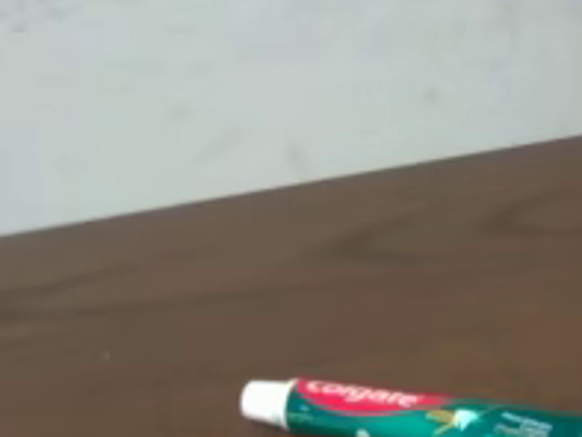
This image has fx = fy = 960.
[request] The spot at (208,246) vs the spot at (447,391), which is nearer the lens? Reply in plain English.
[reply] The spot at (447,391) is closer to the camera.
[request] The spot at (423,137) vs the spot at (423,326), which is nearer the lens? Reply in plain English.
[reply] The spot at (423,326) is closer to the camera.
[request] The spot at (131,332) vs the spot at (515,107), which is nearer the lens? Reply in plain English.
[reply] The spot at (131,332) is closer to the camera.
